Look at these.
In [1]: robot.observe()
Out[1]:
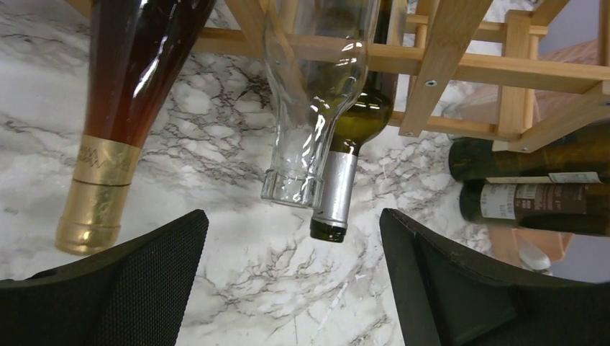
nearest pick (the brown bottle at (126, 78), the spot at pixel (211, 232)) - the brown bottle at (126, 78)
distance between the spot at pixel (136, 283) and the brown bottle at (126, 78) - 12 cm
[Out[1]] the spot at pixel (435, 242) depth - 10 cm
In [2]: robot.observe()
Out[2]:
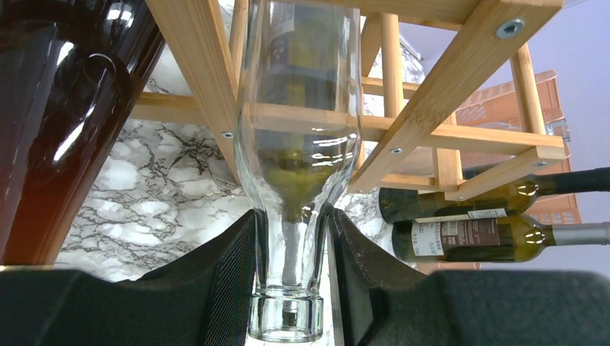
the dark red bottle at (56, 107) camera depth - 12 cm
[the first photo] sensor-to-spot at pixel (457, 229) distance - 51 cm
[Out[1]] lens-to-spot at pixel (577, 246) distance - 72 cm
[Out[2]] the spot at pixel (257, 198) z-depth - 13 cm
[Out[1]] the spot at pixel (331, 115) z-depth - 16 cm
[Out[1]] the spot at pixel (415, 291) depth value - 10 cm
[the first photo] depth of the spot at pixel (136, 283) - 9 cm
